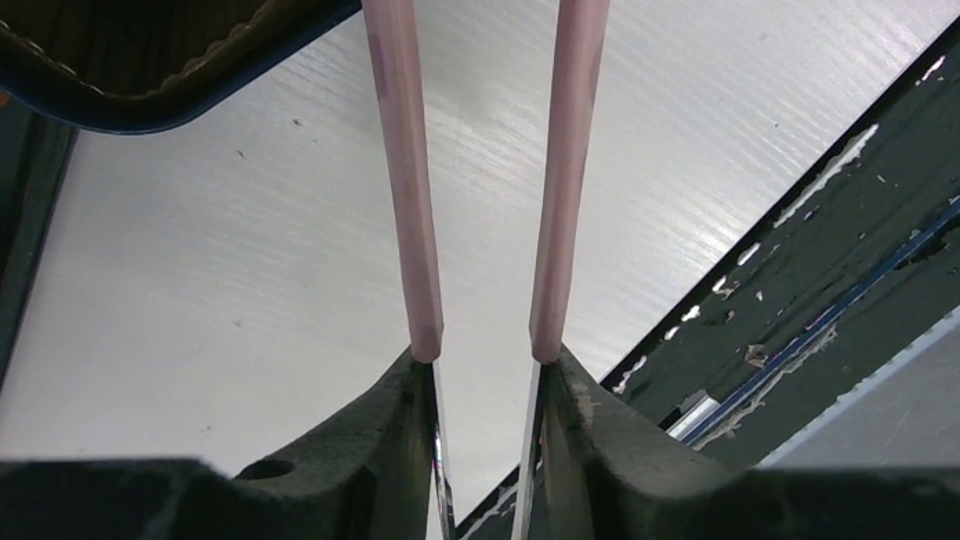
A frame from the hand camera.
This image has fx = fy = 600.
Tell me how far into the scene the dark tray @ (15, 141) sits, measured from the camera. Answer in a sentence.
The scene depth at the dark tray @ (15, 141) is 6.6 inches.
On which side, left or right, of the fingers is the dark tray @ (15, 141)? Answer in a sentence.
From the hand's current position, the dark tray @ (15, 141) is to the left.
